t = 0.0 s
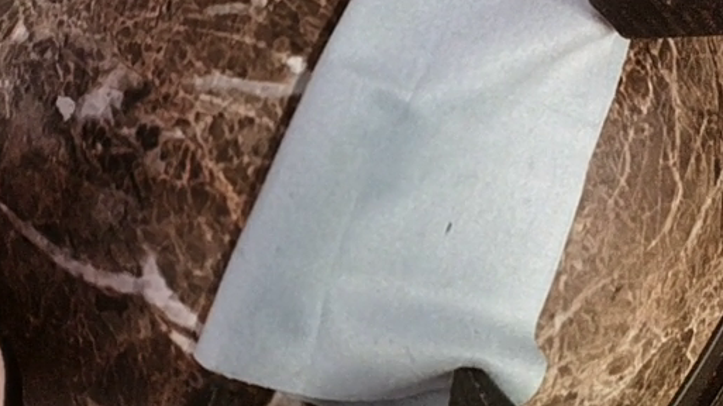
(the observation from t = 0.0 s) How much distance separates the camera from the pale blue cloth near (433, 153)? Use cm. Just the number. 9.8
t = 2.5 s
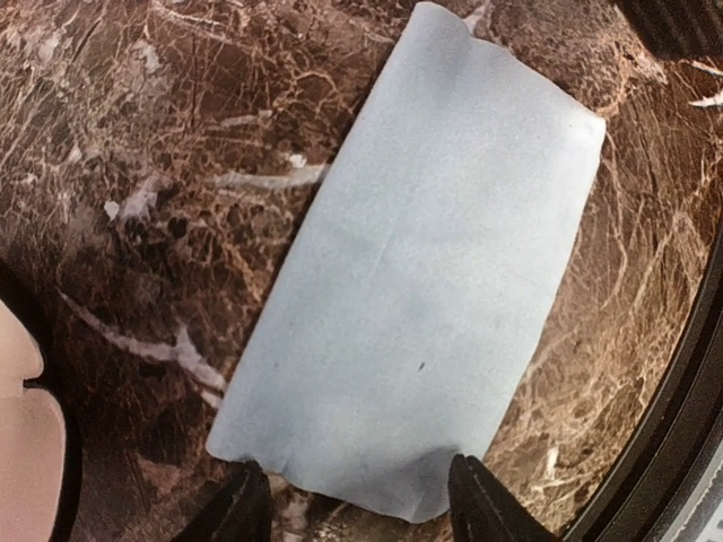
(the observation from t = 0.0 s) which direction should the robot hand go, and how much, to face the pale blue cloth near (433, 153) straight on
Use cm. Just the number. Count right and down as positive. +1.7, -4.5
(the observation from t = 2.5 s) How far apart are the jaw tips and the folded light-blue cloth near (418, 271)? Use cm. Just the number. 5.6
